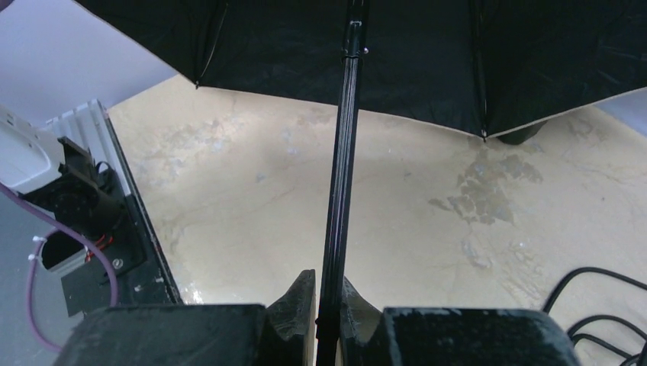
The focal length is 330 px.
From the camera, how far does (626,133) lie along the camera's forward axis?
509 millimetres

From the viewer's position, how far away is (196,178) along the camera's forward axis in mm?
548

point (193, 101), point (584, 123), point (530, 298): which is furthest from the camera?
point (193, 101)

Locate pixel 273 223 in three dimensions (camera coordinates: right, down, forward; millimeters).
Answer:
(-83, 53, 493)

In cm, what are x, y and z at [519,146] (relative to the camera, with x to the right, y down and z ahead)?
(29.9, -6.5, 51.7)

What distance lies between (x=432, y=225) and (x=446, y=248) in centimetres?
3.8

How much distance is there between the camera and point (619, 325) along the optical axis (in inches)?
15.02

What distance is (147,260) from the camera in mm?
479

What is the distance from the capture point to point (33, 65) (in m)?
0.56

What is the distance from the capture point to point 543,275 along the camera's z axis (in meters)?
0.42

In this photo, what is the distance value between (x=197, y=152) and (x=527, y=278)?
538 millimetres

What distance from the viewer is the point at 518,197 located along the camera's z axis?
0.47 meters

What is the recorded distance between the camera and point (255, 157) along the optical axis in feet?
1.83

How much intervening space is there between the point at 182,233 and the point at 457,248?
398 mm

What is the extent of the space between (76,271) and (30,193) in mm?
150

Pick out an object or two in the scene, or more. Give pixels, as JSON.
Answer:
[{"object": "shaft", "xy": [343, 152]}]

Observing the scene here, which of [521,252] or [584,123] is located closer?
[521,252]

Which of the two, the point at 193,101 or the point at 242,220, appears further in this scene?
the point at 193,101
